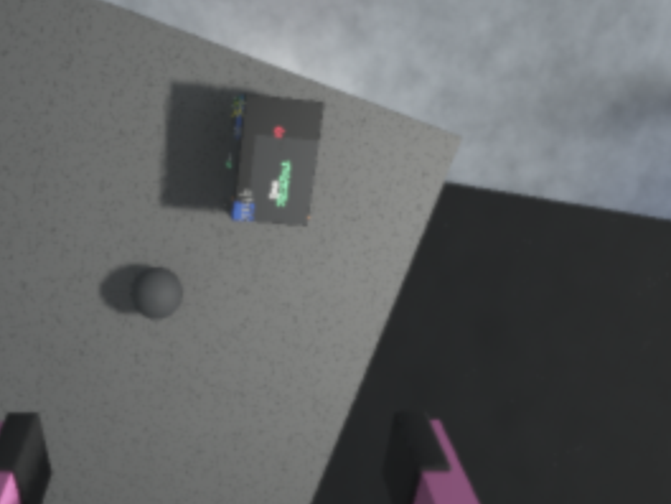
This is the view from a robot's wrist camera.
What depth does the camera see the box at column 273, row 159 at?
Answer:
It's about 0.389 meters away.
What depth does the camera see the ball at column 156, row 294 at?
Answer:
It's about 0.405 meters away.
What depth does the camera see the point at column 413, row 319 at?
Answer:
It's about 1.073 meters away.
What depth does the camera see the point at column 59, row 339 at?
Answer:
It's about 0.428 meters away.
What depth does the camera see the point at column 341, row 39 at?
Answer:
It's about 1.176 meters away.
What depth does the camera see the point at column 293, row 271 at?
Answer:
It's about 0.481 meters away.
